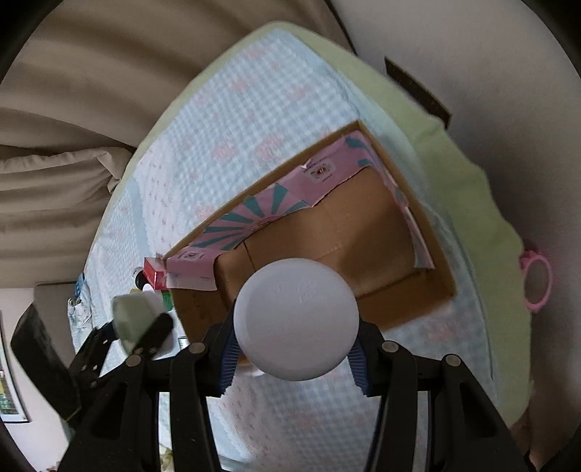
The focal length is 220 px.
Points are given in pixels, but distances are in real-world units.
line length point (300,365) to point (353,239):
21.3 cm
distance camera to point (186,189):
41.7 cm
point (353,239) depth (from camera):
26.5 cm
